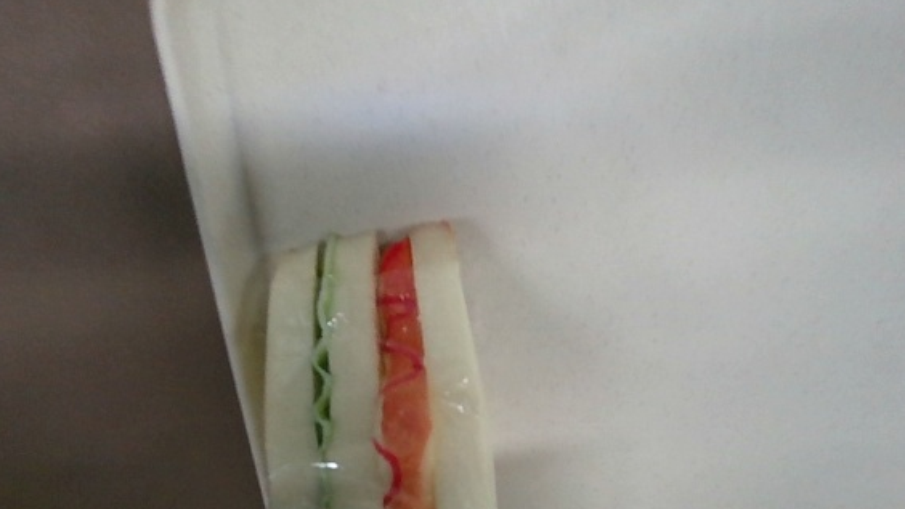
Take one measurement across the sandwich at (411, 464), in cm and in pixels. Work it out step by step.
Physical size ≈ 4.7 cm
Endpoints: (268, 472), (490, 460)
Apparent size = √((490 − 268)² + (472 − 460)²) = 222 px
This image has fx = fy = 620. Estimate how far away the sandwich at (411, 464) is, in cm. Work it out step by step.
Depth = focal length × physical size ÷ apparent size = 620 × 4.7 ÷ 222 = 13.1 cm
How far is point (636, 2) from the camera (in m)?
0.154
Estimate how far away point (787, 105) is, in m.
0.165
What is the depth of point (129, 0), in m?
0.149
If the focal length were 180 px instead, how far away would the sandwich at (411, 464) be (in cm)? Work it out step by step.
Depth = focal length × physical size ÷ apparent size = 180 × 4.7 ÷ 222 = 3.8 cm
